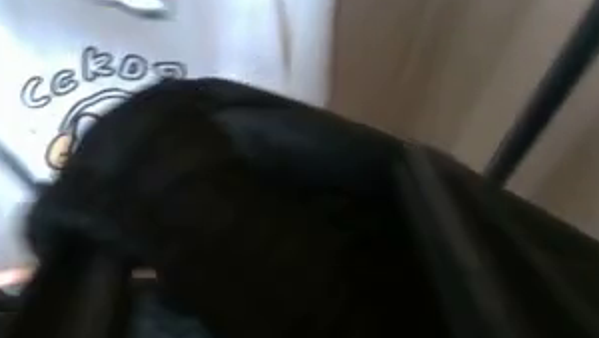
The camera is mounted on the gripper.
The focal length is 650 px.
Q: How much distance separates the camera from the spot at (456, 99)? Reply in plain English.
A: Roughly 0.787 metres.
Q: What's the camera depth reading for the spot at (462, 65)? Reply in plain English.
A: I'd estimate 0.740 metres.
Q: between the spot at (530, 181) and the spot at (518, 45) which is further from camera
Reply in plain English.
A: Probably the spot at (530, 181).
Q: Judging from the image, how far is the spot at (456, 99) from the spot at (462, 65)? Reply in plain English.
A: I'd say 0.057 metres.
